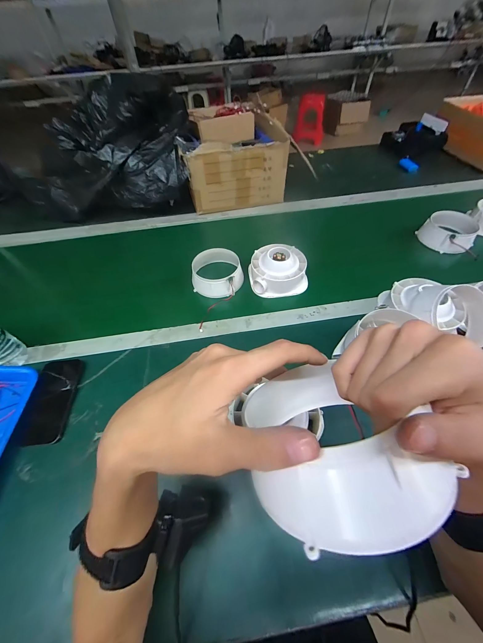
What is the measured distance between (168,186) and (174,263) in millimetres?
230

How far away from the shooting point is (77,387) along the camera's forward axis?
43.4 cm

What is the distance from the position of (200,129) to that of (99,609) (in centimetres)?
96.5

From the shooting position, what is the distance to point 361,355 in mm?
170

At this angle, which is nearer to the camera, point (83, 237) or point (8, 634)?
point (8, 634)

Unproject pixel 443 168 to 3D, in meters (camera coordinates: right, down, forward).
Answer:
(0.753, -0.573, 0.889)

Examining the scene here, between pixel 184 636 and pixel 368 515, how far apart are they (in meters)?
0.32

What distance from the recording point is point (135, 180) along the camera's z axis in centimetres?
66.2

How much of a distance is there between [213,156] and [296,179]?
1.465ft

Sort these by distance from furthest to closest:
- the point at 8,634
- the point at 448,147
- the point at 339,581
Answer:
the point at 448,147 → the point at 8,634 → the point at 339,581

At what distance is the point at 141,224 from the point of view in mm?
754

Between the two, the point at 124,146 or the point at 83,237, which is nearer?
the point at 124,146

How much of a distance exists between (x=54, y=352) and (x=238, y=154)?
0.65 meters

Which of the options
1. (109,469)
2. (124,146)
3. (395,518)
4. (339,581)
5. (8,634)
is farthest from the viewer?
(124,146)

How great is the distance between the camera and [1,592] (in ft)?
1.04

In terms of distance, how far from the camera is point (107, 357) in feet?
1.54

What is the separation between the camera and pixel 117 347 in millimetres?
482

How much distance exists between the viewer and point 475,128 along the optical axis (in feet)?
2.79

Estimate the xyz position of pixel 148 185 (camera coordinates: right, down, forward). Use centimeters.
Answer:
(-26.2, -38.3, 66.8)

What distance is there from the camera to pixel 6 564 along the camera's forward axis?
323 mm

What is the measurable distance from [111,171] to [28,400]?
0.60 metres

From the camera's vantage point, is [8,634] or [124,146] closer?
[8,634]

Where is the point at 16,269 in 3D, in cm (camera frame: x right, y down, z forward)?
(-81.2, -18.8, 86.0)
